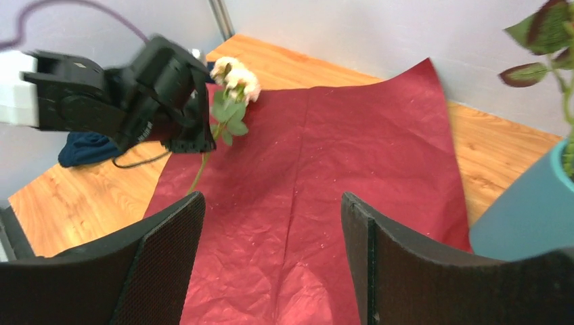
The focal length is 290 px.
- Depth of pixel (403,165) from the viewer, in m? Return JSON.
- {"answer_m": 0.49}
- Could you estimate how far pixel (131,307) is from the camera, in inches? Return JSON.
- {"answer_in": 3}
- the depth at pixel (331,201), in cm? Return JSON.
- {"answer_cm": 47}
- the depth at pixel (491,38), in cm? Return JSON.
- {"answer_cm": 44}
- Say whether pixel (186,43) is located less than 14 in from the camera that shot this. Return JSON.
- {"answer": false}
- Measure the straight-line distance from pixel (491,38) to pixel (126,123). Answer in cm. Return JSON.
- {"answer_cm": 53}
